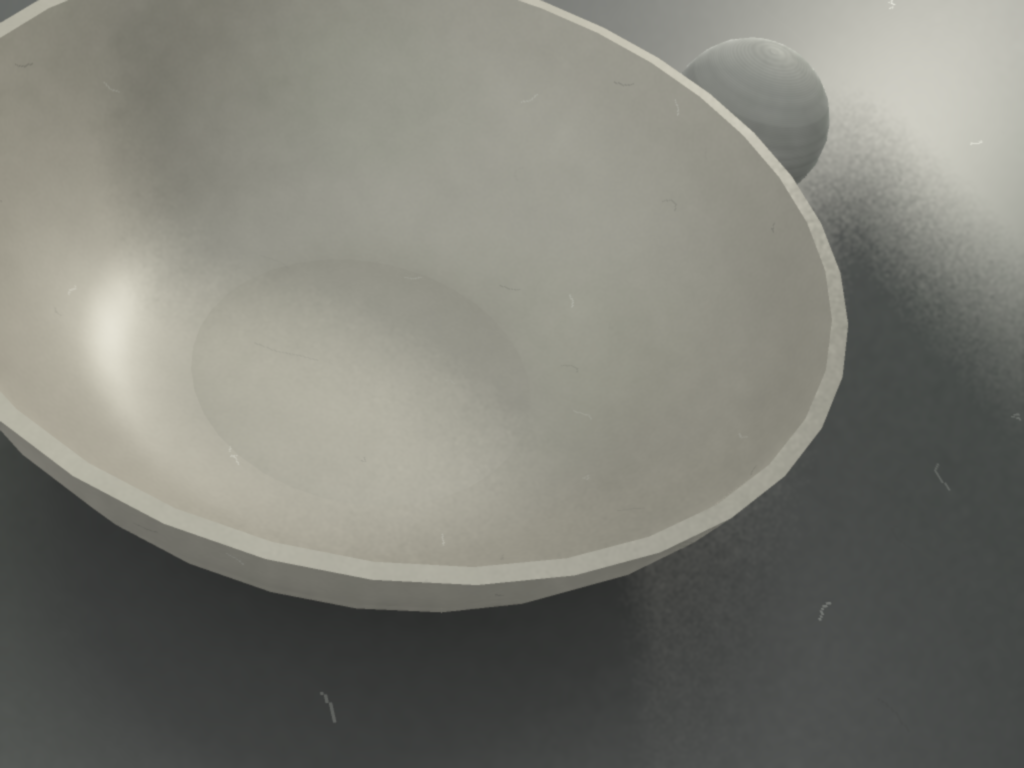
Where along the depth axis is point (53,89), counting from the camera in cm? Maybe 26.3 centimetres.
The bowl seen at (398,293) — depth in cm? About 29.1 centimetres.
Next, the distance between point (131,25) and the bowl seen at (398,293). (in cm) Around 7.6 centimetres, point to point.
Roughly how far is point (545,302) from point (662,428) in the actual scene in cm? Around 4.7 centimetres.
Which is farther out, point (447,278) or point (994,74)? Point (994,74) is deeper.
